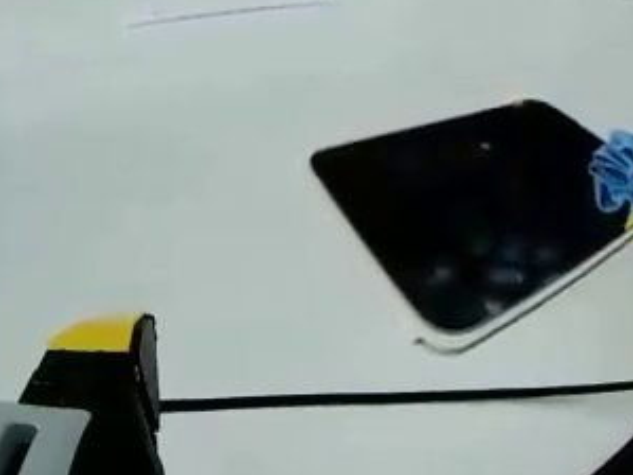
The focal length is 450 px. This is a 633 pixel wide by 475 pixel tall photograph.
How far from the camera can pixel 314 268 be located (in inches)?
9.53

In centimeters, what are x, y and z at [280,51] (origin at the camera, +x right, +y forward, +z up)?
(-4.3, 44.2, 19.1)

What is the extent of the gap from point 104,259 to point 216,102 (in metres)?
0.181

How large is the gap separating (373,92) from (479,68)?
0.436ft

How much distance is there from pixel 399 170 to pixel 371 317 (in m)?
0.115

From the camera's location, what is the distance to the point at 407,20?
0.521 meters

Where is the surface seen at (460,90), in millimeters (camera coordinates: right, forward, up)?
(131, 381, 134)

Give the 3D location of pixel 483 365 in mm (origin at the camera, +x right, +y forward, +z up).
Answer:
(75, 196, -63)

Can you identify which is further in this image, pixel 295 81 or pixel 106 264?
pixel 295 81

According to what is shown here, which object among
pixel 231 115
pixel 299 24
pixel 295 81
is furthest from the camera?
pixel 299 24

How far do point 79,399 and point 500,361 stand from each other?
0.178 meters

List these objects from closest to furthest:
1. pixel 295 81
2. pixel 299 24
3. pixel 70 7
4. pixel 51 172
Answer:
1. pixel 51 172
2. pixel 295 81
3. pixel 299 24
4. pixel 70 7

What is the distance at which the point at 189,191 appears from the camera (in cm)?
28.5

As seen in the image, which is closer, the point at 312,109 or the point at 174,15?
the point at 312,109

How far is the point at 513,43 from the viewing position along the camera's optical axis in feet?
1.557

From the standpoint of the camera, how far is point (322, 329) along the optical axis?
0.215m

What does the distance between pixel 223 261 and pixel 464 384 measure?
13.9 centimetres

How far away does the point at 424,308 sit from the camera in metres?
0.217

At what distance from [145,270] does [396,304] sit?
5.41 inches

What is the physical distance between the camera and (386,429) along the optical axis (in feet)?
0.587

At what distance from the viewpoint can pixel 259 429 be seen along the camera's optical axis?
18.1cm

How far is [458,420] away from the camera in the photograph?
17.8 centimetres

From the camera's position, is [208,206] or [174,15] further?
[174,15]
